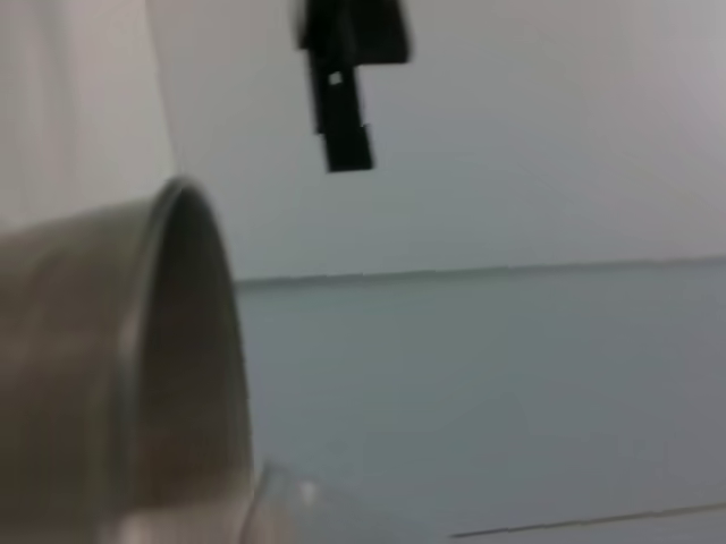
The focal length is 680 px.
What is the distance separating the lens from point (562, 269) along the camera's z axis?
0.877 metres

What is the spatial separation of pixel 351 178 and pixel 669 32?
37.2 centimetres

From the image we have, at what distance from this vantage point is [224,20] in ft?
2.252

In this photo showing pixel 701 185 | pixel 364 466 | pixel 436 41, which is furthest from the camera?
pixel 701 185

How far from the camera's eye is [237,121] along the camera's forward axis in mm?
745

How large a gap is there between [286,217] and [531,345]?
12.51 inches

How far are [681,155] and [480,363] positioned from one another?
347 millimetres

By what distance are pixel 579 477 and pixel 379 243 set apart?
1.188ft

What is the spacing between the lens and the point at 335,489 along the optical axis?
596 millimetres

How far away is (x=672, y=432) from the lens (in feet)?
2.160

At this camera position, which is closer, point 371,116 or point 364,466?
point 364,466

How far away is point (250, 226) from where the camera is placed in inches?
32.14

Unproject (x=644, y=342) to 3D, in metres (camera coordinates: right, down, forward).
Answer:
(0.303, 0.077, 0.764)

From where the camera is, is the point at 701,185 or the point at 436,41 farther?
the point at 701,185

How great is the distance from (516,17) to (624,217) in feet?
0.948

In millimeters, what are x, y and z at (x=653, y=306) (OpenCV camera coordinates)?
(333, 39, 815)

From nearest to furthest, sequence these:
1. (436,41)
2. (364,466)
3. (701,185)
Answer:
(364,466) → (436,41) → (701,185)

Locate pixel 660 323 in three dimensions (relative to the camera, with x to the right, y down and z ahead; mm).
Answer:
(332, 57, 793)

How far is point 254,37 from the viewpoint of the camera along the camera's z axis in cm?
69.7

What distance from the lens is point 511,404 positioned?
0.683 m

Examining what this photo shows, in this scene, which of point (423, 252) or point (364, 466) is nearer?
point (364, 466)

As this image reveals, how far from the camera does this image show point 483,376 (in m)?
0.715

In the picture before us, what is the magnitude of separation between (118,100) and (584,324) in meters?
0.551
